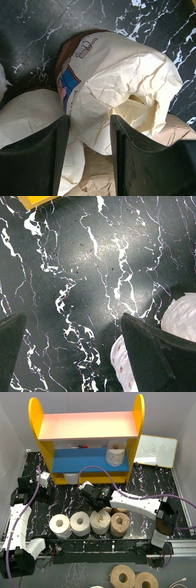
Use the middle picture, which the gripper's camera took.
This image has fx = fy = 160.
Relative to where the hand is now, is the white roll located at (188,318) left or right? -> Right, that's it.
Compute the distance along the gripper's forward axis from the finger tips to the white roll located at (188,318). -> 44 mm ahead.
